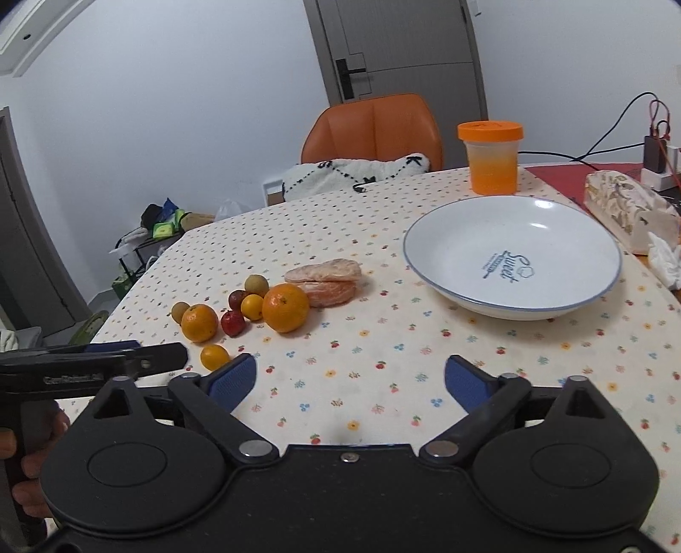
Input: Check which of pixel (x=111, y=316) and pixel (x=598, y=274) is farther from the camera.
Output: Pixel (x=111, y=316).
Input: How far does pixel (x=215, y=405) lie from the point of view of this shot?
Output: About 0.071 m.
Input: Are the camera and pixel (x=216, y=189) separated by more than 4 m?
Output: No.
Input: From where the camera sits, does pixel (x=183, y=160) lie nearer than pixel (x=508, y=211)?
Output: No.
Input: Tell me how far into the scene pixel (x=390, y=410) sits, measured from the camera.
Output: About 0.187 m.
